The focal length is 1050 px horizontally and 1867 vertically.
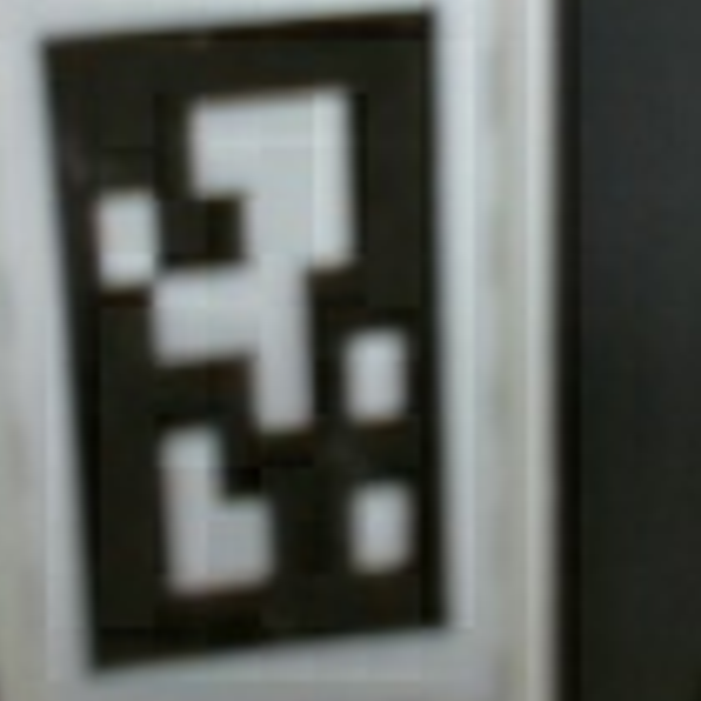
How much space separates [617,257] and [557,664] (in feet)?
0.07

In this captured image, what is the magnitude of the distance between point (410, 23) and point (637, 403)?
1.39 inches

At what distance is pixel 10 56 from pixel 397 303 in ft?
0.09

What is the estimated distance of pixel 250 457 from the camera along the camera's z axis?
70 mm

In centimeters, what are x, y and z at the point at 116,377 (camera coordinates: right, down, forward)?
(-1.5, 0.1, 6.9)

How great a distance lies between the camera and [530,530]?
0.07 m

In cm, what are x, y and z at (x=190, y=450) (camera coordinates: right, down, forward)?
(-1.1, 0.4, 7.0)

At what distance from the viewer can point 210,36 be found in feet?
0.21

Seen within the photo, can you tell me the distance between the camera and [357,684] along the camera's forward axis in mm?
74

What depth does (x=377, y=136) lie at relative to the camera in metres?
0.07

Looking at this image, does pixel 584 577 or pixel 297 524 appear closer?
pixel 297 524

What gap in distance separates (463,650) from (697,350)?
0.03 meters

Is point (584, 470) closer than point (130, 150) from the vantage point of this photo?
No

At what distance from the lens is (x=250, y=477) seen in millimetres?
70

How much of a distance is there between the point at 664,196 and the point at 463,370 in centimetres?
2.6

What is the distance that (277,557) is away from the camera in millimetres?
72

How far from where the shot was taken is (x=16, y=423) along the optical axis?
69mm

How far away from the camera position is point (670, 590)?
0.308ft

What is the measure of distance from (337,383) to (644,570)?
0.04m

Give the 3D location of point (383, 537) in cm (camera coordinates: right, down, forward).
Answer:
(0.2, 0.7, 7.2)
